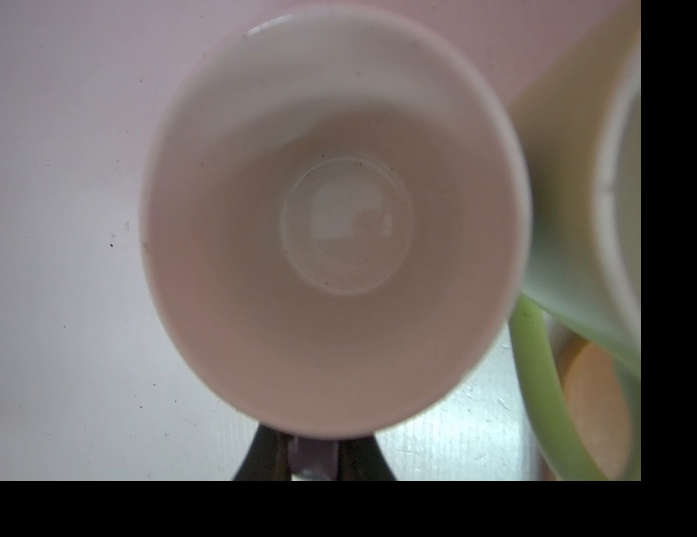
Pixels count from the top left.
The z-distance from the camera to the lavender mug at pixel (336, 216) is 5 inches.
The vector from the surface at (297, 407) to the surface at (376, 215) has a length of 4 inches.
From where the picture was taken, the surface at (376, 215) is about 5 inches away.
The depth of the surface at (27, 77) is 7 inches.
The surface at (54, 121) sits 7 inches from the camera.
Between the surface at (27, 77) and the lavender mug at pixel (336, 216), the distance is 9 inches.
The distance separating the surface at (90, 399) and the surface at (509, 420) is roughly 11 inches.
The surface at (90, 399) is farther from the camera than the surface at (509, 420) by 2 inches.
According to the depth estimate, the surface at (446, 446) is 6 inches from the camera.
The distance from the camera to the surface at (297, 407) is 3 inches.
